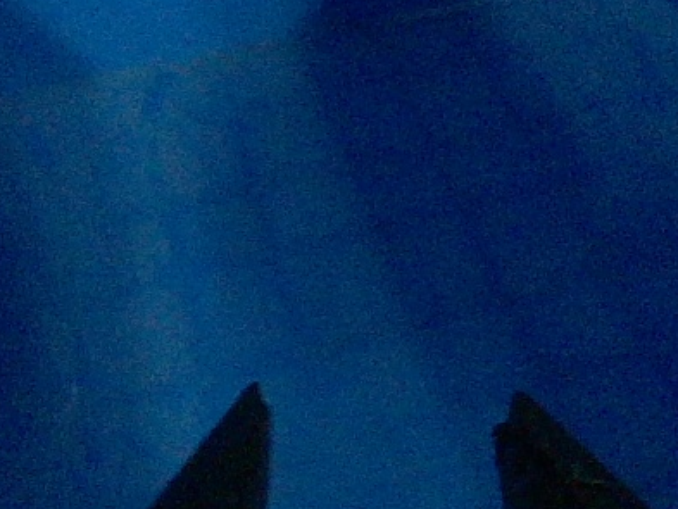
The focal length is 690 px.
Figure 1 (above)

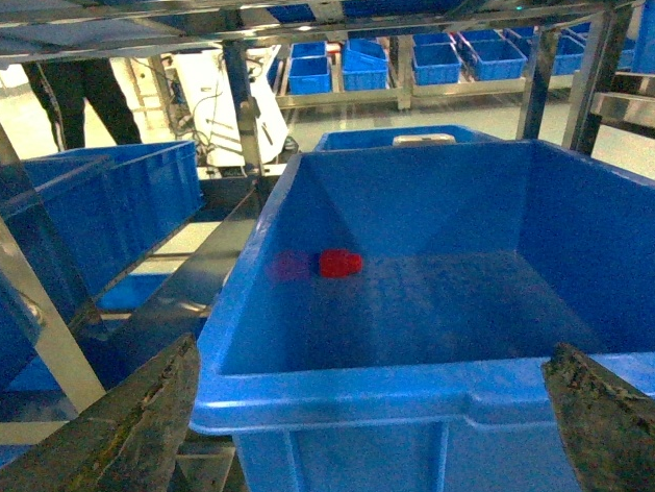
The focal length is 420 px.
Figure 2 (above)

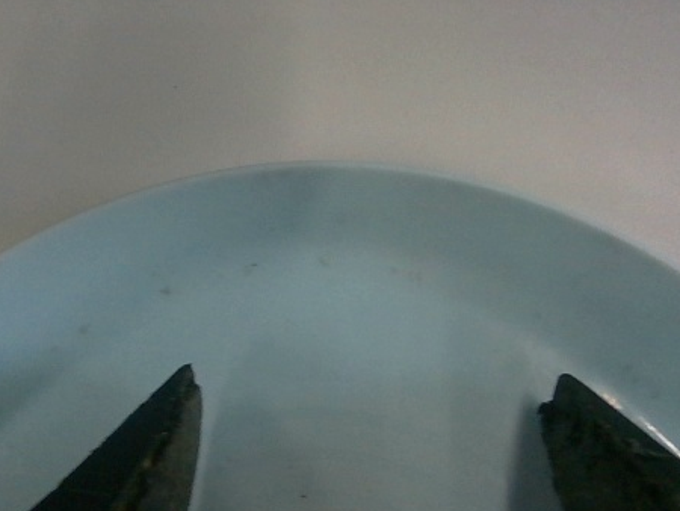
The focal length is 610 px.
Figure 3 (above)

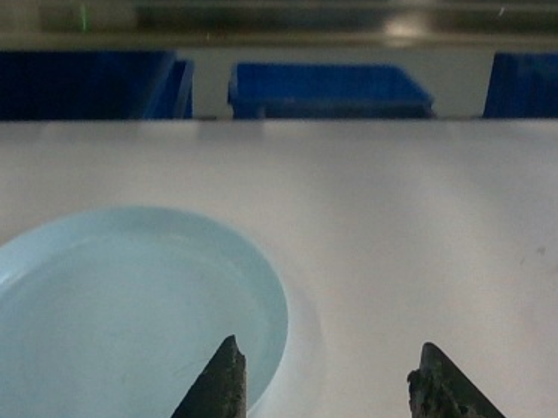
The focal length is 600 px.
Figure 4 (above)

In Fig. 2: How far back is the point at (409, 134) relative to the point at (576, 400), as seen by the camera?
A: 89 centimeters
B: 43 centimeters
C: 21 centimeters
A
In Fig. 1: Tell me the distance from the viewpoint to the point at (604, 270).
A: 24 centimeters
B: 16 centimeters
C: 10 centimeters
A
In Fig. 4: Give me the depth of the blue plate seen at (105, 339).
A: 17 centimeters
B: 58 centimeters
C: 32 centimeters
C
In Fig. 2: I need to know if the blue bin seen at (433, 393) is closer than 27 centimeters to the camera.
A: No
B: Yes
B
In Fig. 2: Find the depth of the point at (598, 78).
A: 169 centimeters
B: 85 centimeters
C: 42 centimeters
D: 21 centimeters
B
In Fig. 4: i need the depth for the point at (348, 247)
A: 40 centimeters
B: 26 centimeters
A
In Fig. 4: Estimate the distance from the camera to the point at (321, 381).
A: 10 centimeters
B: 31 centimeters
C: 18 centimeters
B
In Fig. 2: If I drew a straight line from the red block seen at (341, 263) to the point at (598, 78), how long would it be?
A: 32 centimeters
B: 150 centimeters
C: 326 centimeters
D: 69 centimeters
D
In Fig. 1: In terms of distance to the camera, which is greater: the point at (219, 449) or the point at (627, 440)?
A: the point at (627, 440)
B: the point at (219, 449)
A
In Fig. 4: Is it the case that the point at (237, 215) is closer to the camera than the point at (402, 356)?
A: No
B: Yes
A
